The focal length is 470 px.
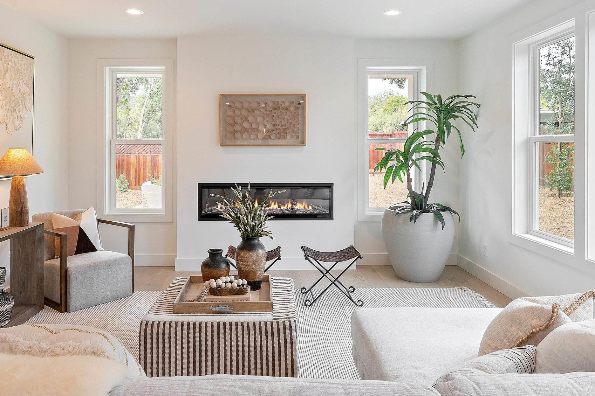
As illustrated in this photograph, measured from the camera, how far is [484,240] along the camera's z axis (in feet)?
15.5

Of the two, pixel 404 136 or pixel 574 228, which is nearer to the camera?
pixel 574 228

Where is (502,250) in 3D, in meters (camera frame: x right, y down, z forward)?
(1.86, 0.46, 4.38)

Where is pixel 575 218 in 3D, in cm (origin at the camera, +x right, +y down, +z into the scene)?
(191, 13, 329)

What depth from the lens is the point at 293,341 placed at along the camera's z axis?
2268 mm

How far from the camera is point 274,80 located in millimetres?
4911

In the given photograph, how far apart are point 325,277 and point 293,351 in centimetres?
260

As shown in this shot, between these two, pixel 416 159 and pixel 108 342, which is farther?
pixel 416 159

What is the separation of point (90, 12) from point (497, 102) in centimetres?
375

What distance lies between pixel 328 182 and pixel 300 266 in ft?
3.10

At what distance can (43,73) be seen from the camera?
443 centimetres

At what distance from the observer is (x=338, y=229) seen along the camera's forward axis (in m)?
5.13

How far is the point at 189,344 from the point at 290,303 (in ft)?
1.88

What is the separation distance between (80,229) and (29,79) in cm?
145

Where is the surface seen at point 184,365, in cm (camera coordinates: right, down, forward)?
(-52, 76, 224)

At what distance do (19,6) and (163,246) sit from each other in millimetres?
2735

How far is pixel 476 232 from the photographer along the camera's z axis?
493cm

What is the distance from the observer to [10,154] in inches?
139

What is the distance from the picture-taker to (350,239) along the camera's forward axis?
5.17 meters

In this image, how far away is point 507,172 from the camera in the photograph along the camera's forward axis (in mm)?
4212

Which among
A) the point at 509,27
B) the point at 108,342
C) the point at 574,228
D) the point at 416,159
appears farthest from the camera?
the point at 416,159

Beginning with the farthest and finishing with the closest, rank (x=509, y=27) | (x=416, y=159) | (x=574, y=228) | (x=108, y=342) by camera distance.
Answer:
1. (x=416, y=159)
2. (x=509, y=27)
3. (x=574, y=228)
4. (x=108, y=342)

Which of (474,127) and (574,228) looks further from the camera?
(474,127)
